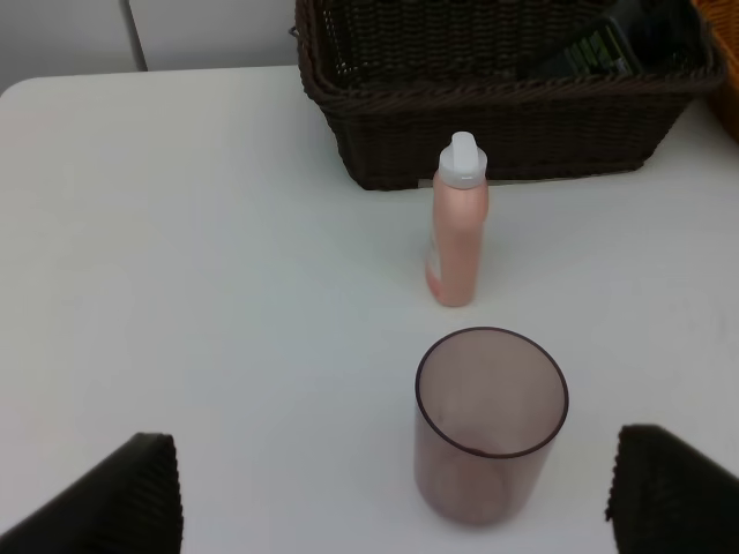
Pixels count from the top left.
(1) Give me the width of the pink bottle, please. In centimetres, please.
Solution: 3.1 centimetres
(2) How far are the pink bottle near x=460, y=185 and the cup near x=491, y=391 from each other in centimetres?
Solution: 12.1 centimetres
(3) Estimate depth: the cup. In centimetres, please.
Solution: 36.9 centimetres
(4) Which is nearer to the camera, would you say: the dark basket or the pink bottle?
Solution: the pink bottle
